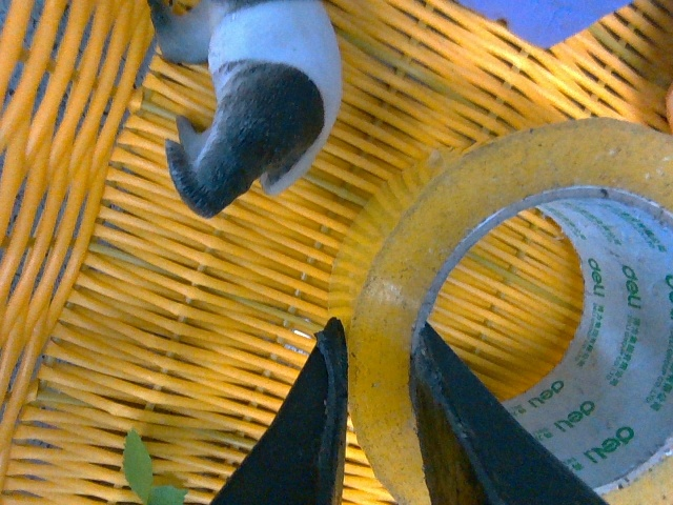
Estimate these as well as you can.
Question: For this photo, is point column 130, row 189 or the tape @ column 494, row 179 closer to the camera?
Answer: The tape @ column 494, row 179 is closest.

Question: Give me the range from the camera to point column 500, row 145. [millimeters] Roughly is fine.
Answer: 89 mm or so.

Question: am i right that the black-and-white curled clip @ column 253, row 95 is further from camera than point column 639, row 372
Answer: No

